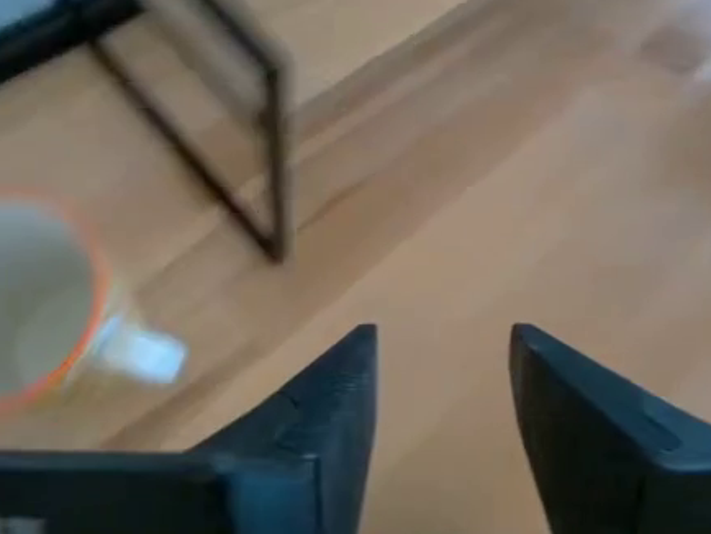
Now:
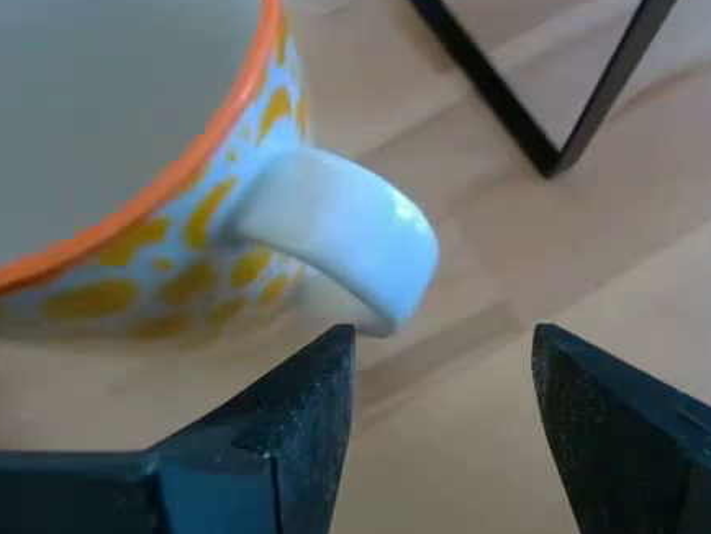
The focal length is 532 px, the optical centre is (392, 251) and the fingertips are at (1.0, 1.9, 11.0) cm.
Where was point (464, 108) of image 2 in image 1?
[221, 232]
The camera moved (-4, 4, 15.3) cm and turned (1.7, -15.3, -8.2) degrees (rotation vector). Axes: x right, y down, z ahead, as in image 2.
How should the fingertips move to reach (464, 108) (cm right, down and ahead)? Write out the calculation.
Match in image 1: (221, 232)
Lens distortion: small
Corrected for the turn = (221, 232) rotated by (-1.7, 15.3, 8.2) degrees = (371, 235)
Shift in y = 235 - 108 = 127 px
Pixels from centre = 235 - 251 = -16 px
Depth = (focal length × move down - pixels from centre × move ahead) / shift = (532 × 4 - (-16) × 15.3) / 127 = (2128 - (-244.8)) / 127 = 2372.8 / 127 = 18.7 cm
Right of the camera = (x - centre x) × depth / focal length = (464 - 392) × 18.7 / 532 = 2.5 cm
Down from the camera = (y - centre y) × depth / focal length = (108 - 251) × 18.7 / 532 = -5.0 cm
From the fingertips = (right, down, depth) - fingertips = (2.5, -5.0, 18.7) - (1.0, 1.9, 11.0) = (1.5, -6.9, 7.7) cm
Would closing now pinch that exact spot? no
